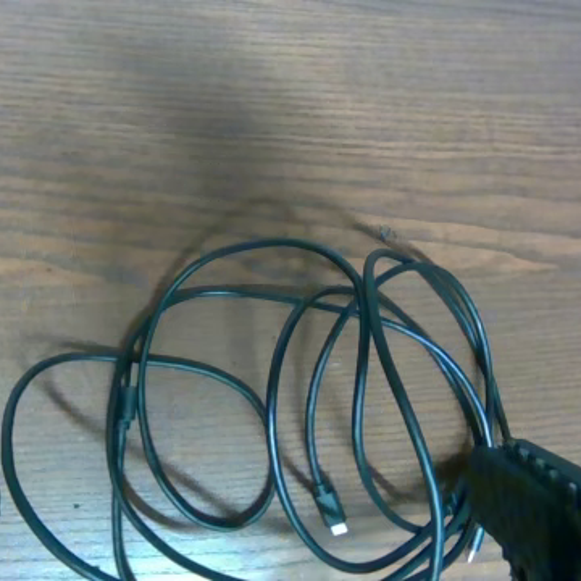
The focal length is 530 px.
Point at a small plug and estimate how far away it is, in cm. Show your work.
Location: (328, 501)
Edge pixels: (321, 485), (340, 534)
Apparent span = √((340 − 321)² + (534 − 485)²) = 53 px
Real span ≈ 2.8 cm
Depth = focal length × real span / apparent span = 530 × 2.8 / 53 = 28.0 cm
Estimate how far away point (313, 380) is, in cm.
29.3
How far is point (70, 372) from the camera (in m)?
0.277
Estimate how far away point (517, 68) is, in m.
0.372
